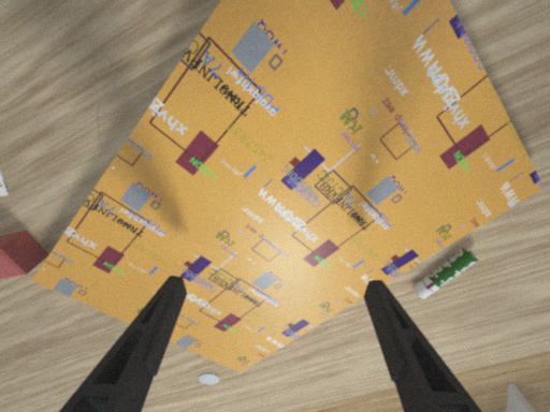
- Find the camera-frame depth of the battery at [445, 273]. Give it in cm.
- Roughly 16.4 centimeters from the viewpoint.
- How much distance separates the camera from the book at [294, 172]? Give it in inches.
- The camera is 4.7 inches from the book at [294, 172].
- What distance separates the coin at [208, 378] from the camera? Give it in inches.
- 9.3 inches from the camera.
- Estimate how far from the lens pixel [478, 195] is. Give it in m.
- Its depth is about 0.128 meters.
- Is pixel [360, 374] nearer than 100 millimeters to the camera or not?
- No
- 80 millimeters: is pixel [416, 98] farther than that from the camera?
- Yes
